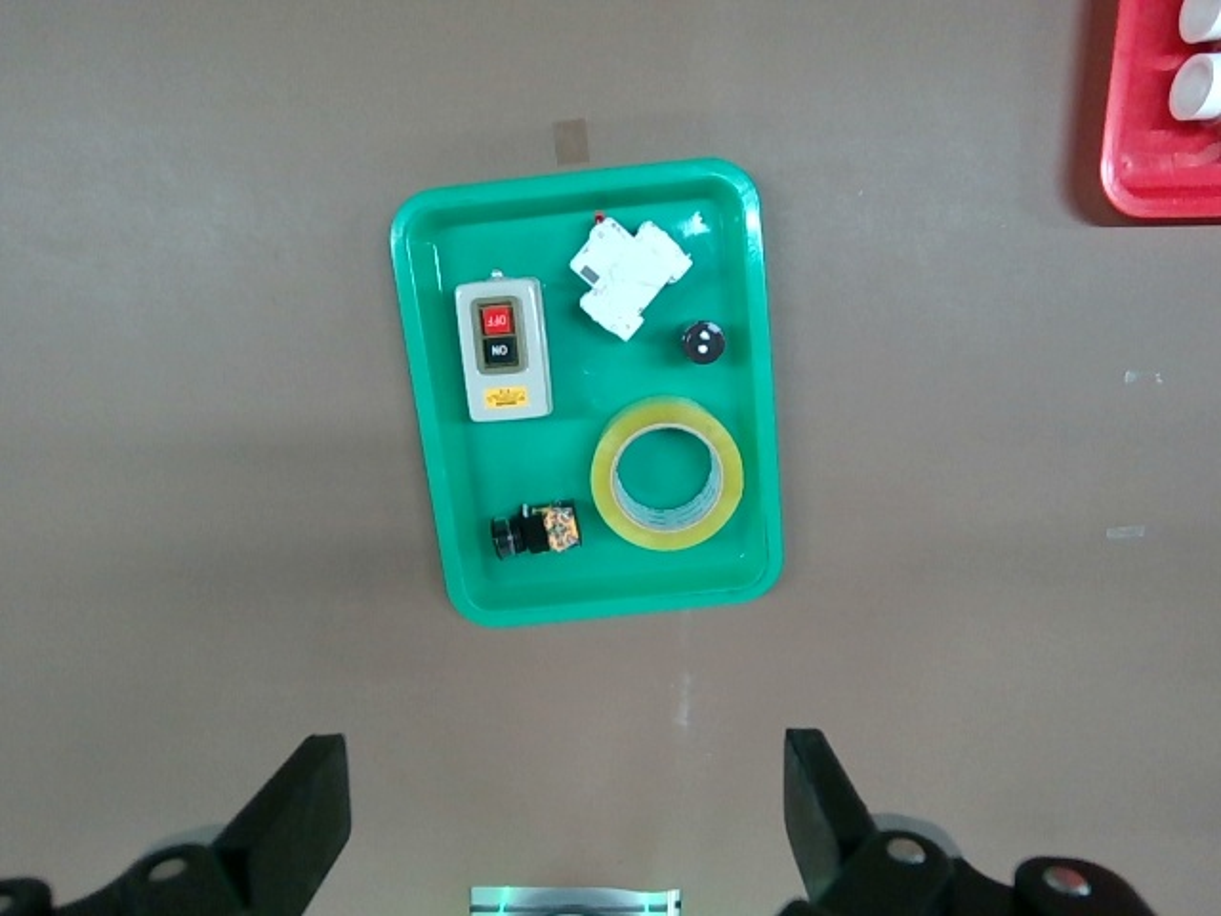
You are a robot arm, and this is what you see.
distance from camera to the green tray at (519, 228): 54.1 centimeters
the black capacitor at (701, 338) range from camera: 51.3 centimeters
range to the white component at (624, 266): 51.6 centimeters
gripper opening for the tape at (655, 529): 10.9 centimeters
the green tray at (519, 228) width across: 26.1 centimeters
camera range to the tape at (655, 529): 55.0 centimeters
